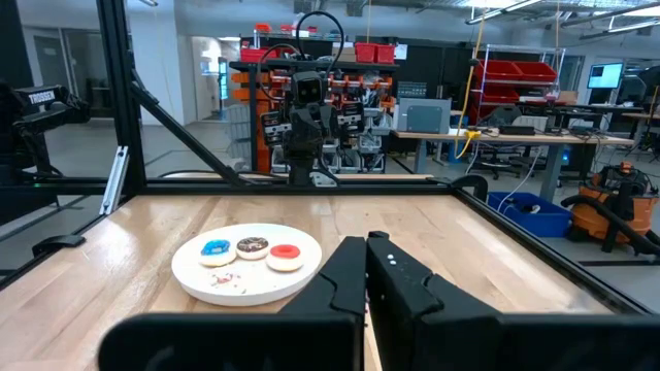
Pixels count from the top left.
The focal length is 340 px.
1. Quick one: depth of pixel (550,204)?
2.37 meters.
2. Let me know the depth of pixel (150,58).
4.01 meters.
3. How far away from the viewer does pixel (279,306) sit?
0.37 meters.
4. Please tell me the depth of pixel (165,120) as seen from the camera.
0.66 meters.
